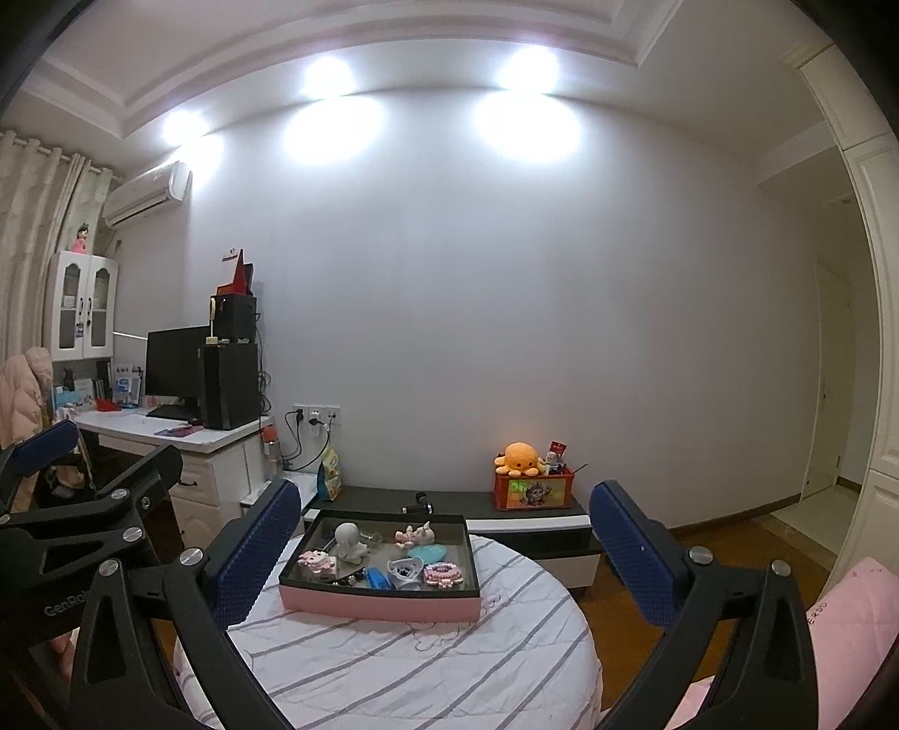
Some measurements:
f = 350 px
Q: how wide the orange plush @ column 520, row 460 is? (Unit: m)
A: 0.198
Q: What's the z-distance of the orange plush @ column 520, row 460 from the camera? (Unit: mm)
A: 1373
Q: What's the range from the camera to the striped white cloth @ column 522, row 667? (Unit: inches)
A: 11.7
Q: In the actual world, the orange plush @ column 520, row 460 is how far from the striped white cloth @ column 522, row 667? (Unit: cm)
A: 109.9
